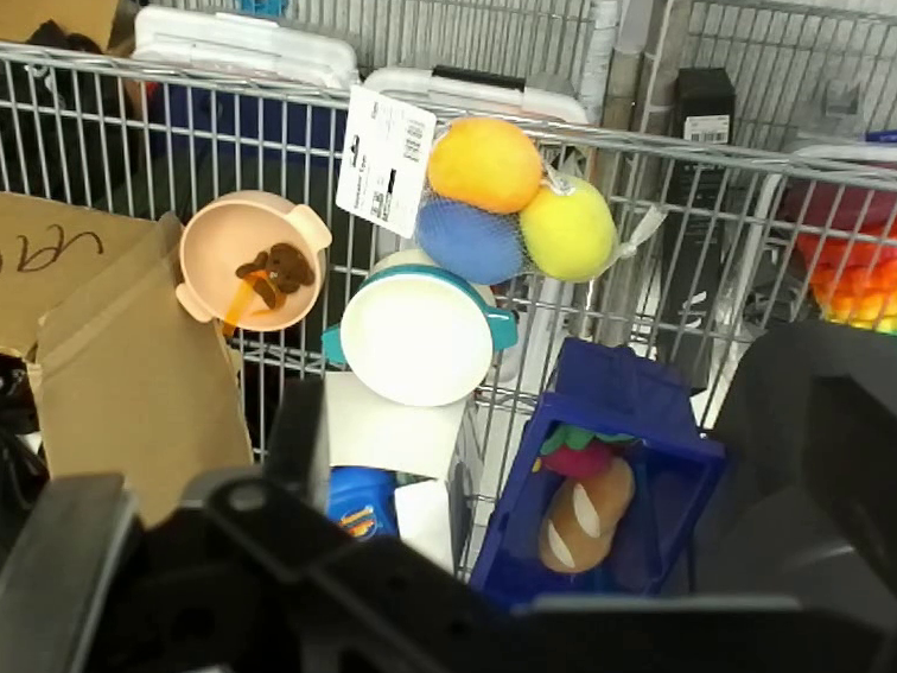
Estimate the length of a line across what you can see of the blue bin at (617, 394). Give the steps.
Actual span ≈ 13.4 cm
Opposite edges: (516, 456), (692, 532)
Span in pixels = √((692 - 516)² + (532 - 456)²) = 192 px
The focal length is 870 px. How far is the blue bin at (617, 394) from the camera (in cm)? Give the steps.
Distance = focal length · actual span / span in pixels = 870 · 13.4 / 192 = 60.7 cm
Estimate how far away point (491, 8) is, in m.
1.241
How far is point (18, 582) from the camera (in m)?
0.097
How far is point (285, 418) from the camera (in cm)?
13.9
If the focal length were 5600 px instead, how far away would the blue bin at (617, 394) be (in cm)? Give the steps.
Distance = focal length · actual span / span in pixels = 5600 · 13.4 / 192 = 390.8 cm
